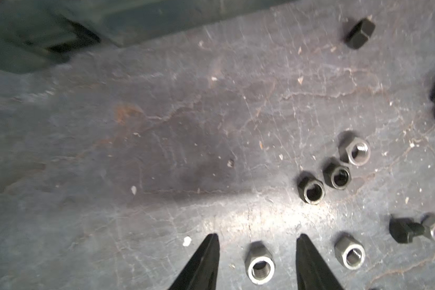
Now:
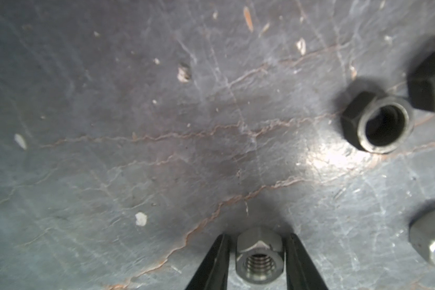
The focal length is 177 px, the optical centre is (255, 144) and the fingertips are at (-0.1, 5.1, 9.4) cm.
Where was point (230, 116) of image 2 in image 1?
[248, 183]
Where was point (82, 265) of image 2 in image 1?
[133, 279]
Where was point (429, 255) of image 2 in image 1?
[343, 262]
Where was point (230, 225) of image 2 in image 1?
[240, 245]
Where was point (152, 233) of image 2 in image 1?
[190, 252]
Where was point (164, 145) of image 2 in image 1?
[212, 196]
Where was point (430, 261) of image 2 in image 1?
[345, 266]
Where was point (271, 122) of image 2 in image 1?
[267, 187]
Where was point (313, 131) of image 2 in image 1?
[286, 192]
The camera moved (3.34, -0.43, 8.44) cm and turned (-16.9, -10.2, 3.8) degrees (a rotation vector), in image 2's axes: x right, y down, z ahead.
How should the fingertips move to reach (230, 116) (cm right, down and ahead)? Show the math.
Match in image 1: (248, 183)
Lens distortion: small
Without the rotation = (248, 183) rotated by (16.9, 10.2, -3.8) degrees = (281, 129)
Shift in x = 281 − 230 = 51 px
Pixels from centre = 281 − 255 = 26 px
Depth = (focal length × move right − pixels from centre × move ahead) ÷ shift = (177 × 3.34 − 26 × 8.44) ÷ 51 = (591.18 − 219.44) ÷ 51 = 371.74 ÷ 51 = 7.3 cm
Right of the camera = (x − centre x) × depth ÷ focal length = (230 − 255) × 7.3 ÷ 177 = -1.0 cm
Down from the camera = (y − centre y) × depth ÷ focal length = (116 − 144) × 7.3 ÷ 177 = -1.2 cm
From the fingertips = (right, down, depth) − fingertips = (-1.0, -1.2, 7.3) − (-0.1, 5.1, 9.4) = (-0.9, -6.3, -2.1) cm
Would the fingertips close on that exact spot? no
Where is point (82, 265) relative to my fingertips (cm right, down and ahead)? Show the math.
Match in image 1: (133, 279)
Lens distortion: small
Without the rotation = (133, 279) rotated by (16.9, 10.2, -3.8) degrees = (194, 207)
Shift in x = 194 − 82 = 112 px
Pixels from centre = 194 − 255 = -61 px
Depth = (focal length × move right − pixels from centre × move ahead) ÷ shift = (177 × 3.34 − (-61) × 8.44) ÷ 112 = (591.18 − (-514.84)) ÷ 112 = 1106.02 ÷ 112 = 9.9 cm
Right of the camera ≈ -9.7 cm
Down from the camera ≈ 6.4 cm
From the fingertips = (right, down, depth) − fingertips = (-9.7, 6.4, 9.9) − (-0.1, 5.1, 9.4) = (-9.6, 1.3, 0.5) cm
Would the fingertips close on that exact spot? no
